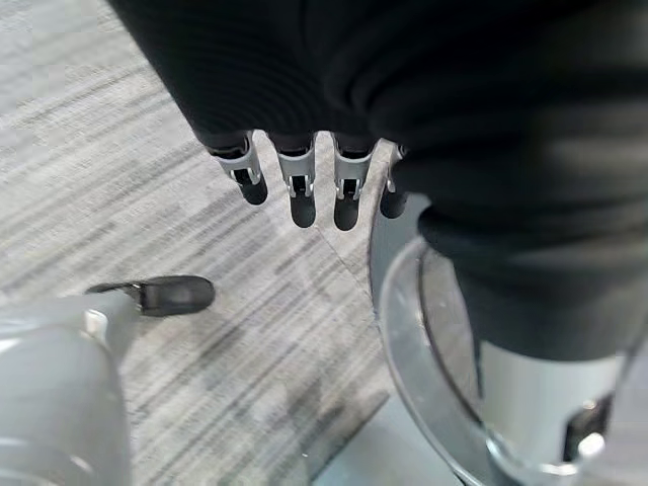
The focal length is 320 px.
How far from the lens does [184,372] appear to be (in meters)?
0.494

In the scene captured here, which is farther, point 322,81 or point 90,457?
point 90,457

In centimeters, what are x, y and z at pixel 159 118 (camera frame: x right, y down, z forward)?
(-28.3, -23.6, 52.1)

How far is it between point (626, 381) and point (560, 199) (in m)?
0.252

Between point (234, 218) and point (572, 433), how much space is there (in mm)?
538

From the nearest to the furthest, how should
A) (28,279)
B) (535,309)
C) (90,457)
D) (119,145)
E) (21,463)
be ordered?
(535,309) < (21,463) < (90,457) < (28,279) < (119,145)

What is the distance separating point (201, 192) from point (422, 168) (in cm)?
53.8

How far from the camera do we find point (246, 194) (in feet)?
0.567

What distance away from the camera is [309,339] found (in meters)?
0.570

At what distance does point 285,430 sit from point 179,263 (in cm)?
33.2

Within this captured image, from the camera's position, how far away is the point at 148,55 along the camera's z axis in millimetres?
68

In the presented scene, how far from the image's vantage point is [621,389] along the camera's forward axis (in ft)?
0.713

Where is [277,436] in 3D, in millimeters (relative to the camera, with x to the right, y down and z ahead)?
(-89, 298, 534)

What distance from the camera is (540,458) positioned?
7.9 centimetres

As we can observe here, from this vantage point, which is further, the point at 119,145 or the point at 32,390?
the point at 119,145

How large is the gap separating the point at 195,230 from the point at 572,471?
541 mm

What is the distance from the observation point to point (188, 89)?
75mm

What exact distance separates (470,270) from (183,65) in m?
0.076

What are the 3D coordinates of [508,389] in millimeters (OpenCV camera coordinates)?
(43, 31, 76)

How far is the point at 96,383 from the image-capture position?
0.215 meters

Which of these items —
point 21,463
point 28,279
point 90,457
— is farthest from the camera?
point 28,279

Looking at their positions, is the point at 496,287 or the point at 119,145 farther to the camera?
the point at 119,145

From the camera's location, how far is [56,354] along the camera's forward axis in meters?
0.211
